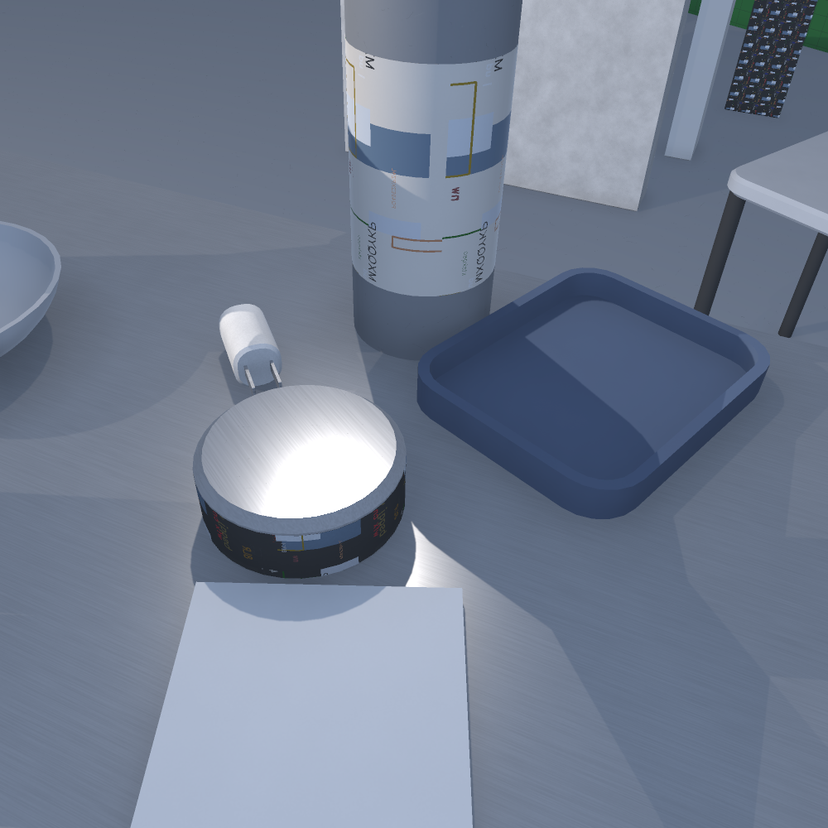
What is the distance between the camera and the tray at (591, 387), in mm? 398 mm.
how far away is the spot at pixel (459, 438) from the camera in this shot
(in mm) 371 mm.
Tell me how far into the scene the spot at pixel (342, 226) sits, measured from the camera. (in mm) 2028 mm.
